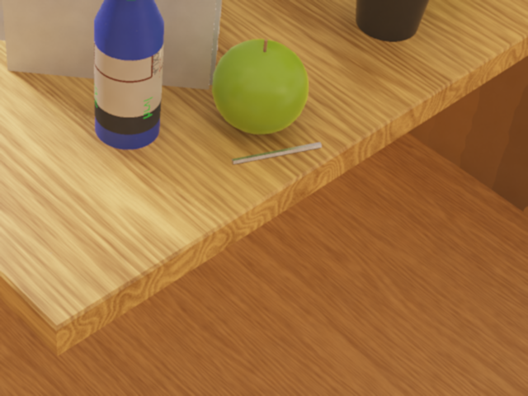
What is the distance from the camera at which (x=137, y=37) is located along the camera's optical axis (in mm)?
787

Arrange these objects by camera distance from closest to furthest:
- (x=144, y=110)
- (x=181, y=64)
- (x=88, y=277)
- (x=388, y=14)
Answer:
(x=88, y=277) < (x=144, y=110) < (x=181, y=64) < (x=388, y=14)

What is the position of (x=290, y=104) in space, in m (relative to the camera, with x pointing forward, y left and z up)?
(0.846, -0.020, 0.069)

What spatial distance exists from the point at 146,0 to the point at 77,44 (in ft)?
0.406

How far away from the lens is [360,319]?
6.075 feet

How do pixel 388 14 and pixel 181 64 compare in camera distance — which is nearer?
pixel 181 64

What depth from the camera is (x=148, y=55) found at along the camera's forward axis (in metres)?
0.801

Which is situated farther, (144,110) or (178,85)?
(178,85)

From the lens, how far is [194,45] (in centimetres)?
88.4

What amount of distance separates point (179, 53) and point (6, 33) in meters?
0.133

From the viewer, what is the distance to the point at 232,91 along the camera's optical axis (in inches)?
33.09

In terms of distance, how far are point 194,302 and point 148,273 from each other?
1.076 m

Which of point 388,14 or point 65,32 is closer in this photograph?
point 65,32

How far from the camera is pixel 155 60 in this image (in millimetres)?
809

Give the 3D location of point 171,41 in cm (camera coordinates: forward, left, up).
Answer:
(88.2, 7.1, 11.9)

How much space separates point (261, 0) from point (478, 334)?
0.994m

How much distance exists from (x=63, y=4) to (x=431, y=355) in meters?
1.110

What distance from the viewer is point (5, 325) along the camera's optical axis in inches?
69.87

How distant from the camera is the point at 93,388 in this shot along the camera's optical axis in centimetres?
170.7

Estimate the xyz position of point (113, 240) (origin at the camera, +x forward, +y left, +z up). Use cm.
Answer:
(79.0, 10.3, -2.9)

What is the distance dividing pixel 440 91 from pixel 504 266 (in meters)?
1.075

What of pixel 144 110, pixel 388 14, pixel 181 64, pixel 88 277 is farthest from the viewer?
pixel 388 14

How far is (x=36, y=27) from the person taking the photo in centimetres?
87.7
